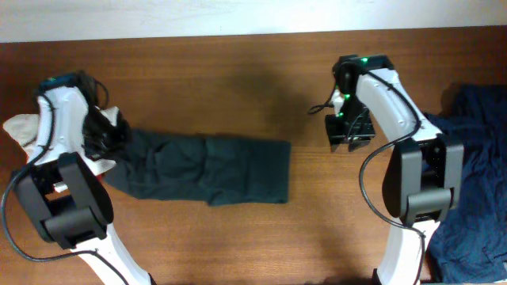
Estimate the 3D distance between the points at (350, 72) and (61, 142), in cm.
49.9
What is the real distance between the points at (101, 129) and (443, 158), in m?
0.628
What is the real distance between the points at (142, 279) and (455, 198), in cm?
54.7
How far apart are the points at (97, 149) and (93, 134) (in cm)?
4.9
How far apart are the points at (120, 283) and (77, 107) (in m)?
0.306
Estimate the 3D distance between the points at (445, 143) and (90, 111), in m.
0.621
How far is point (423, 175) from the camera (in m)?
0.552
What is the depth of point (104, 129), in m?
0.742
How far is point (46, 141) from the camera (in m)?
0.532
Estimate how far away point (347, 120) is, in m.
0.769
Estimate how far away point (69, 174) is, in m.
0.491
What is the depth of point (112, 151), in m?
0.790
